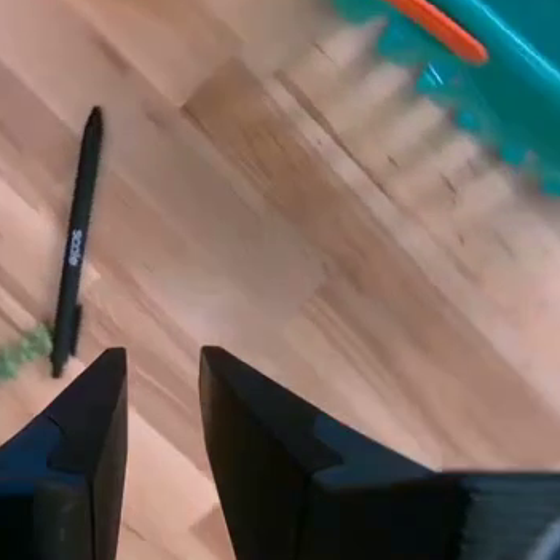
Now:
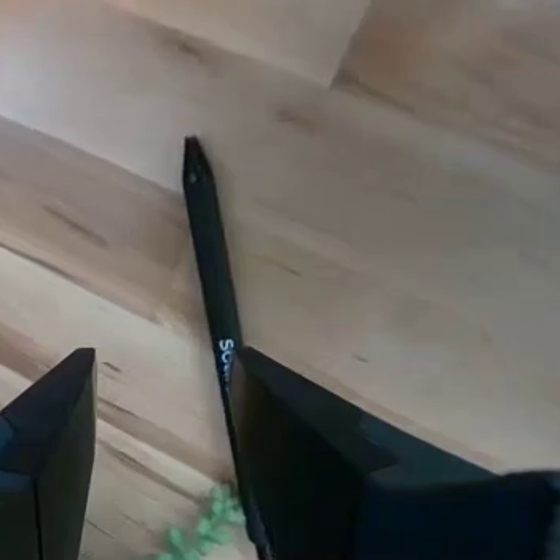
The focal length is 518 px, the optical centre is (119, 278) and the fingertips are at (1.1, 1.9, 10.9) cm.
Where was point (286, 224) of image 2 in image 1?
[132, 178]
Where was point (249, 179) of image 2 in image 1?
[121, 146]
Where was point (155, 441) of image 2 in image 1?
[9, 289]
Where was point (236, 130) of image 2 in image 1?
[121, 113]
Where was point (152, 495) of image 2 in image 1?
out of view
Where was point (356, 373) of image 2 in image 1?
[144, 277]
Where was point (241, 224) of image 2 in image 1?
[108, 169]
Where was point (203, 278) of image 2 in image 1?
[76, 195]
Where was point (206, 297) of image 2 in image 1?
[73, 206]
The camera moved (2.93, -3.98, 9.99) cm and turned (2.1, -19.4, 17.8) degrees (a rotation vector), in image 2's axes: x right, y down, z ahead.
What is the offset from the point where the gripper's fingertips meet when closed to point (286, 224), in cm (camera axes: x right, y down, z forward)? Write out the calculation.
Same point in image 1: (132, 178)
Lens distortion: small
With the camera's turn undone = (132, 178) rotated by (-2.1, 19.4, -17.8) degrees = (281, 165)
Shift in y = 165 - 224 = -59 px
Pixels from centre = 165 - 278 = -113 px
Depth = (focal length · move down - pixels from centre · move ahead) / shift = (518 · (-3.98) - (-113) · 9.99) / (-59) = (-2061.64 - (-1128.87)) / (-59) = -932.77 / (-59) = 15.8 cm
Right of the camera = (x - centre x) · depth / focal length = (286 - 119) · 15.8 / 518 = 5.1 cm
Down from the camera = (y - centre y) · depth / focal length = (224 - 278) · 15.8 / 518 = -1.6 cm
From the fingertips = (right, down, depth) - fingertips = (5.1, -1.6, 15.8) - (1.1, 1.9, 10.9) = (4.0, -3.5, 4.9) cm
Is that point where the fingertips would close? no
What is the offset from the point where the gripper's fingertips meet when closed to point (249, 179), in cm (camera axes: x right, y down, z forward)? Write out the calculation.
Same point in image 1: (121, 146)
Lens distortion: small
With the camera's turn undone = (121, 146) rotated by (-2.1, 19.4, -17.8) degrees = (259, 138)
Shift in y = 138 - 179 = -41 px
Pixels from centre = 138 - 278 = -140 px
Depth = (focal length · move down - pixels from centre · move ahead) / shift = (518 · (-3.98) - (-140) · 9.99) / (-41) = (-2061.64 - (-1398.6)) / (-41) = -663.04 / (-41) = 16.2 cm
Right of the camera = (x - centre x) · depth / focal length = (249 - 119) · 16.2 / 518 = 4.1 cm
Down from the camera = (y - centre y) · depth / focal length = (179 - 278) · 16.2 / 518 = -3.1 cm
From the fingertips = (right, down, depth) - fingertips = (4.1, -3.1, 16.2) - (1.1, 1.9, 10.9) = (3.0, -5.0, 5.3) cm
Is that point where the fingertips would close? no
